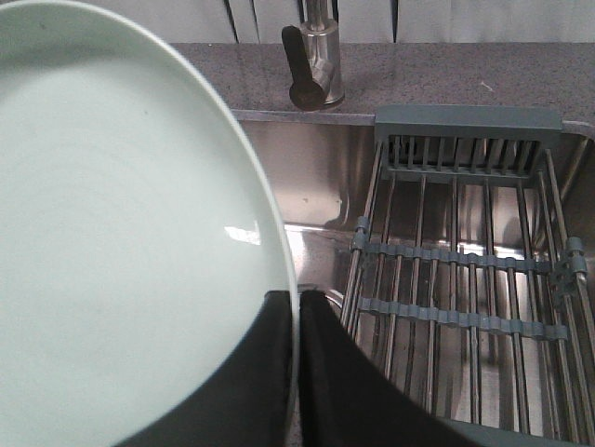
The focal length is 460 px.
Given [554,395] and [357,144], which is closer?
[554,395]

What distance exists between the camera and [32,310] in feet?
0.56

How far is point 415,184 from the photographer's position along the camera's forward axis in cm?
58.3

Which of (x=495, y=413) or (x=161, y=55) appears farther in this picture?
(x=495, y=413)

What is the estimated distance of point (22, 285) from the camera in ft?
0.57

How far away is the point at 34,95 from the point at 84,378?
0.10m

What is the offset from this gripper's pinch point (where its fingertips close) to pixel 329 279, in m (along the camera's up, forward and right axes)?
(-0.064, 0.523, 0.048)

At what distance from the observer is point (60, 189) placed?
17.0 centimetres

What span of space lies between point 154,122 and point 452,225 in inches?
17.36

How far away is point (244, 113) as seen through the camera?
59.7 centimetres

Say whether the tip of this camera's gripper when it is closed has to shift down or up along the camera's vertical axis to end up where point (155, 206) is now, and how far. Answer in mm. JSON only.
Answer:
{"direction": "up", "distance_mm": 32}

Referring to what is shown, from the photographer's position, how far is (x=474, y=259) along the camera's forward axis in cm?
48.2

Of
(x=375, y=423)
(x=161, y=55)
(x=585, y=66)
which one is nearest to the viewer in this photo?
(x=375, y=423)

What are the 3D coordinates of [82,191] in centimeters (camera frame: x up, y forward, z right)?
(0.8, 16.8, -7.6)

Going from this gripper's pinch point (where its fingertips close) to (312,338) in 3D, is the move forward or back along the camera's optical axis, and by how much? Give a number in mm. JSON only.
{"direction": "back", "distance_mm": 28}

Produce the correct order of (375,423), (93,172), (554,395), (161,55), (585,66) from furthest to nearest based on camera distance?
(585,66), (554,395), (93,172), (161,55), (375,423)

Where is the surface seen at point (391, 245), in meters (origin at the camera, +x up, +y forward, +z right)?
(-0.036, 0.497, 0.104)

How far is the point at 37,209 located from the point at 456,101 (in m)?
0.49

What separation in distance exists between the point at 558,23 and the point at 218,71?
452mm

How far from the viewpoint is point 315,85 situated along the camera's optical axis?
1.648 feet

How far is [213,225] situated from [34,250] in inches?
2.71

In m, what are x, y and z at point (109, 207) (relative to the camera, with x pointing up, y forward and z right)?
(0.002, 0.166, -0.066)

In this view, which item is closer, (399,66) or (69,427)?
(69,427)

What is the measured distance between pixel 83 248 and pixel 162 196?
0.116 feet

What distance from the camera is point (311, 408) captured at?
8.2 centimetres

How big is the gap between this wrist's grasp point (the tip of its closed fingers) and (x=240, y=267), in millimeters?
43

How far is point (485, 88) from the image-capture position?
55.6cm
